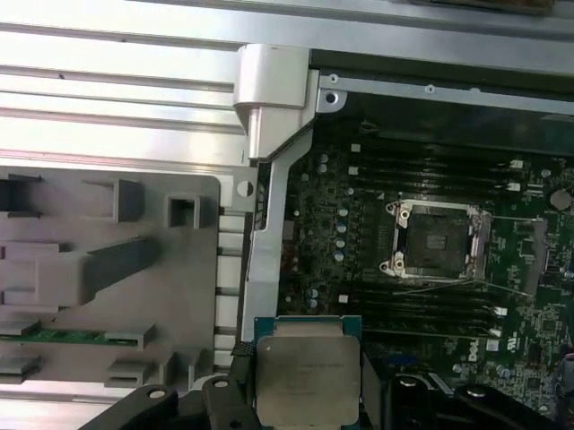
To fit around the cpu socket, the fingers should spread 8.8cm.
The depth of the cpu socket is 33.6cm.
